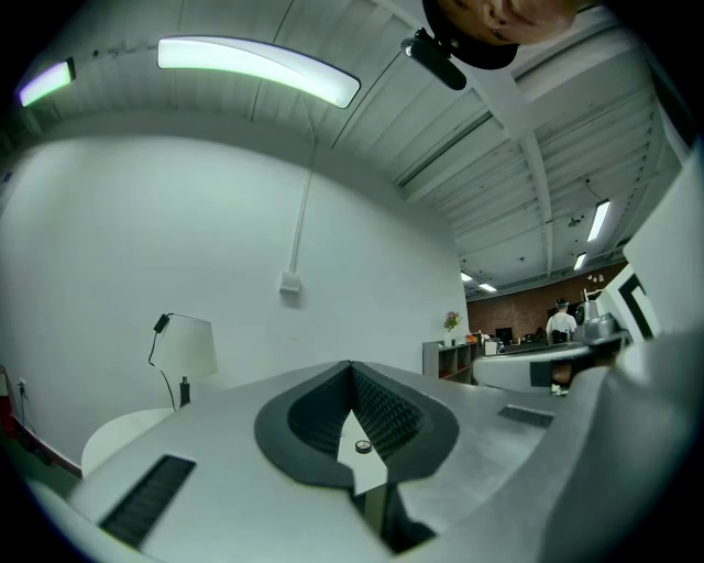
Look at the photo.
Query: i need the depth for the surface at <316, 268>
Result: about 88.3 centimeters
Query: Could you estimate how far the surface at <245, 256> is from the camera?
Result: about 70.4 centimeters
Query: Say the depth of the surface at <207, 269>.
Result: about 60.0 centimeters
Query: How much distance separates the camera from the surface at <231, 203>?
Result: about 70.8 centimeters
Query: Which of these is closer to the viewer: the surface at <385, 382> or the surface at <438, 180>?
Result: the surface at <385, 382>
